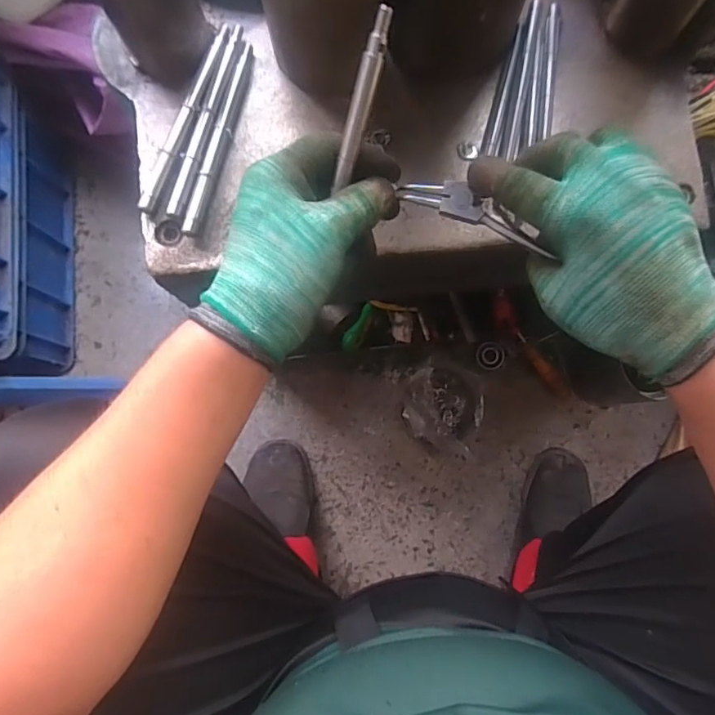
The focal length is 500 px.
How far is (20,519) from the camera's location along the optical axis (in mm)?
277

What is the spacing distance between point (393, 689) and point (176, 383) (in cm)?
22.3

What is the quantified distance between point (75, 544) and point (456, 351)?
2.114 ft

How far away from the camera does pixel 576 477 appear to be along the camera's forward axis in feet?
2.463

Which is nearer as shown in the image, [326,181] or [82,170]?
[326,181]

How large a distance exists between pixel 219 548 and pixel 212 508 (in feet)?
0.103

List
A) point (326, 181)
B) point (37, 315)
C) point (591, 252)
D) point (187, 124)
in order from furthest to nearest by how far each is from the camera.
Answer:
point (37, 315) > point (187, 124) > point (326, 181) > point (591, 252)

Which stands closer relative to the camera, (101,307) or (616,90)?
(616,90)

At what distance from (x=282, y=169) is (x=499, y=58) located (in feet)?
0.794

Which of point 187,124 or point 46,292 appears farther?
point 46,292

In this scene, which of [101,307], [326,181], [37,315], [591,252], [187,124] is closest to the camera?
[591,252]

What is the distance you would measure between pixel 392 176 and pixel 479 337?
1.753 feet

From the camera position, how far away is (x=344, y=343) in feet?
2.514

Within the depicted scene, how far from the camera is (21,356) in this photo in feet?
2.341

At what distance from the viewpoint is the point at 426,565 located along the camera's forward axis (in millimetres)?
776

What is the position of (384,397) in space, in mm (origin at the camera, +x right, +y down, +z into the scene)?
(47, 66, 816)

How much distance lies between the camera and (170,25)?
37.9 centimetres

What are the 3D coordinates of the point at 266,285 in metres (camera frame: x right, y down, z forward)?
(-0.048, -0.039, 0.279)

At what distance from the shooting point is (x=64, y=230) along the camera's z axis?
2.773ft

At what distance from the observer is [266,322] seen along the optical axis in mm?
284

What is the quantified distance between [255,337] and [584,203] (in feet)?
0.626

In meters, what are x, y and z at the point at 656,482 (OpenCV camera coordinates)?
(0.272, 0.114, 0.425)

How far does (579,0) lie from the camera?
0.435 meters
